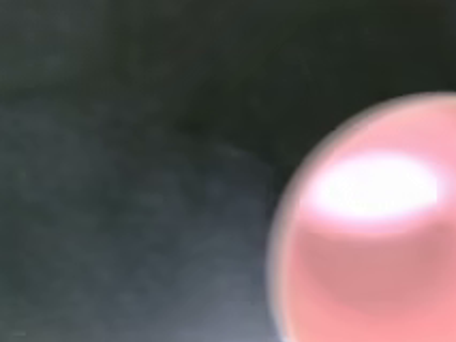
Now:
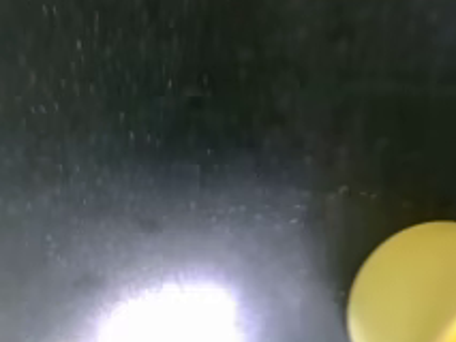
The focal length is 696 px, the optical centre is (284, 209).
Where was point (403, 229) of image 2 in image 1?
out of view
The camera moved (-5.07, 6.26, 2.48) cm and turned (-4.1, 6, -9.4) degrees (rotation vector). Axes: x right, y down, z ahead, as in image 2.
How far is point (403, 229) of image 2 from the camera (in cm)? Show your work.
Match in image 1: out of view, so can't triangulate
Depth ≈ 21.7 cm
